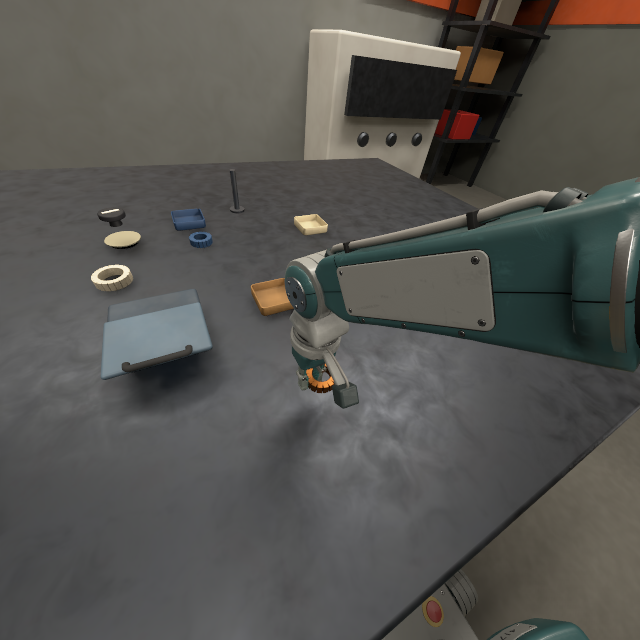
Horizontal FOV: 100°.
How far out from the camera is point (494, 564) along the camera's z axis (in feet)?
3.365

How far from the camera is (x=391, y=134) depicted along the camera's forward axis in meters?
3.058

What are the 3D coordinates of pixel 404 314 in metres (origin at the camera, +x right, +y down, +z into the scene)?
(0.059, -0.004, 0.186)

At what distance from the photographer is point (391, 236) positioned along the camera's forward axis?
7.07 inches

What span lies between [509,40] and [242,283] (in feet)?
18.021

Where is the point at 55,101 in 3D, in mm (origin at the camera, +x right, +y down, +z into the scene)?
(-2349, -1941, 2358)

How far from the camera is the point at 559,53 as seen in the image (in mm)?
3247

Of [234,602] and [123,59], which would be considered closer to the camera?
[234,602]

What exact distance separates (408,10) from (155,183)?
12.929ft

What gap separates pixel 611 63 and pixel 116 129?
17.434 ft

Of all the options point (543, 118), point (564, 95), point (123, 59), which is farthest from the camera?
point (543, 118)

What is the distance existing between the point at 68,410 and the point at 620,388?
1.131 m

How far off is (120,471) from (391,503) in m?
0.414

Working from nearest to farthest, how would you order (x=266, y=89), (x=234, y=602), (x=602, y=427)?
(x=234, y=602), (x=602, y=427), (x=266, y=89)

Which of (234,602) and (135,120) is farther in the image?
(135,120)

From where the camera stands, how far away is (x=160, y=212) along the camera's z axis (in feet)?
3.257

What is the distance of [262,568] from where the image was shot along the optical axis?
341mm

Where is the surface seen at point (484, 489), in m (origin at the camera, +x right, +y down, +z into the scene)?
(0.267, 0.276, 0.432)

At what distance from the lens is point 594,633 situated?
0.921 meters

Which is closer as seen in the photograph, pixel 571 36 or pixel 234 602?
pixel 234 602

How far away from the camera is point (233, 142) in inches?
124.34

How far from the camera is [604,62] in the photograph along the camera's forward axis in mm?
2956

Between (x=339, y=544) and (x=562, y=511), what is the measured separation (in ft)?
4.692
